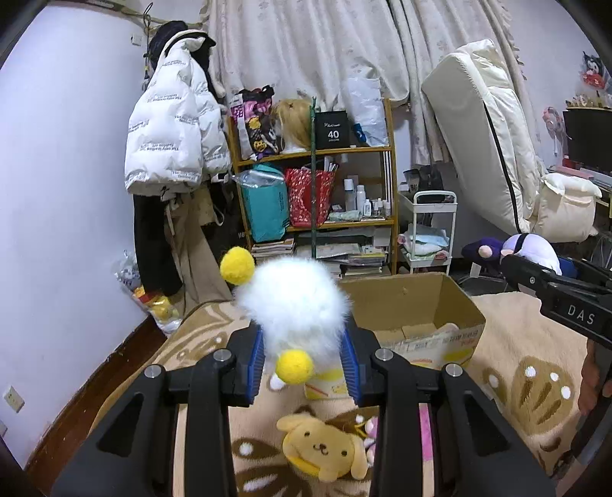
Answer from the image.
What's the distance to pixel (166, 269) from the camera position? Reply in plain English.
Estimated at 911 mm.
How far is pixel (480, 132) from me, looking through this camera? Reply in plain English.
Estimated at 562 mm.
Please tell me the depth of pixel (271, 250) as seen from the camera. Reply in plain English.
Maybe 1060 mm.
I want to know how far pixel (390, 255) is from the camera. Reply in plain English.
It's roughly 1084 mm from the lens.
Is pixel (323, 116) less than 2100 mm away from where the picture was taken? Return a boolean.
True
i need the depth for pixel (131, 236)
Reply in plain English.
I'd estimate 953 mm.
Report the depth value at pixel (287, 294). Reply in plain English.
About 97 mm.
